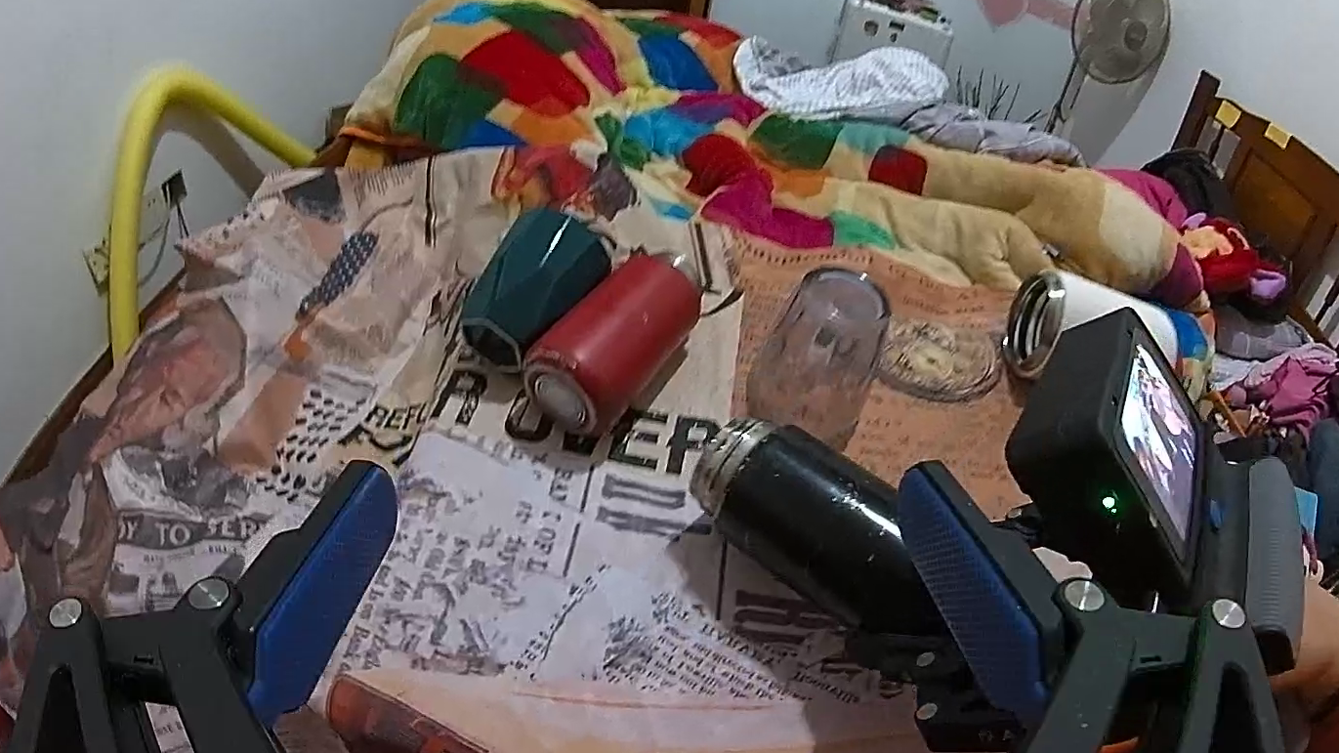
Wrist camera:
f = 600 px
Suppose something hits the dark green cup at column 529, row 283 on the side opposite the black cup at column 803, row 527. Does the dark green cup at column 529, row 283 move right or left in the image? right
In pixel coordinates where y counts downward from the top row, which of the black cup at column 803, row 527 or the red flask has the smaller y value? the red flask
